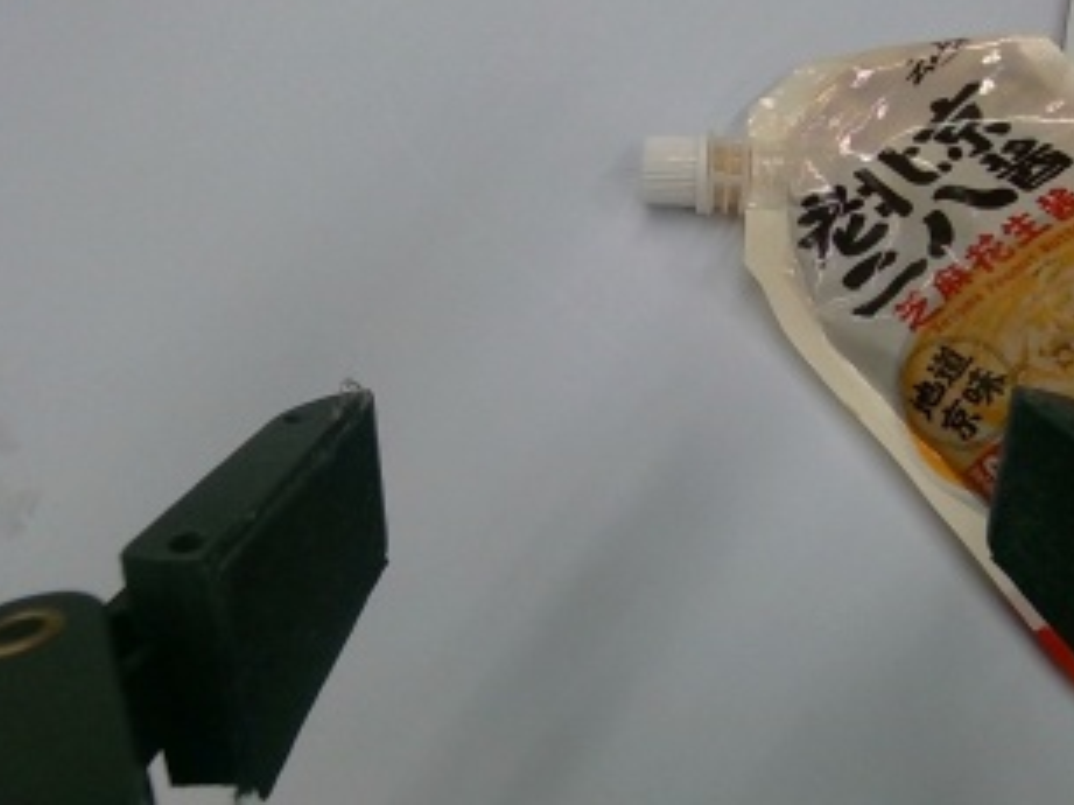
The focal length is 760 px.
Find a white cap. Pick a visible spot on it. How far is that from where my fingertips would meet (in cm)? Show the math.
Where the fingertips would meet: pixel (670, 435), depth ≈ 11.4 cm
White cap: pixel (673, 155), depth ≈ 19.1 cm
Forward = object depth − fingertip depth = 19.1 − 11.4 = 7.7 cm
Right of the fingertips ≈ 0.7 cm
Down from the fingertips ≈ -6.5 cm
Distance = √(forward² + right² + down²) = √(7.7² + 0.7² + (-6.5)²) = 10.1 cm
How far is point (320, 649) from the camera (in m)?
0.080
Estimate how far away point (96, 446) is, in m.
0.196
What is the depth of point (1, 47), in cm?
25.5
